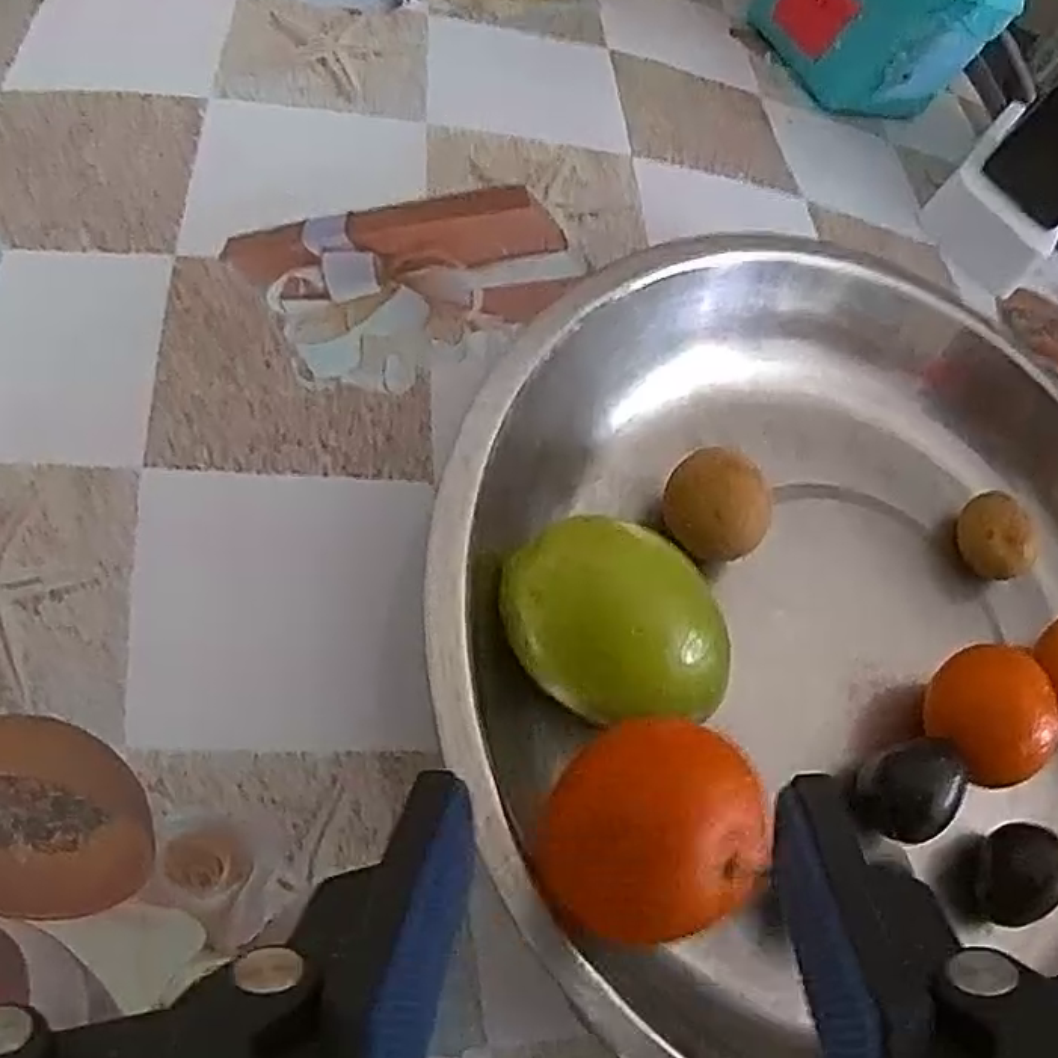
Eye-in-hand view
Measuring sideways from the steel bowl seen at (879,405), which edge of the frame, right or left, could a ruler reach in the shortest distance? Answer in JSON. -> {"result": "right"}
To hide the part of the steel bowl seen at (879,405), which half of the photo should you cover, the right or left? Answer in JSON. -> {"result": "right"}
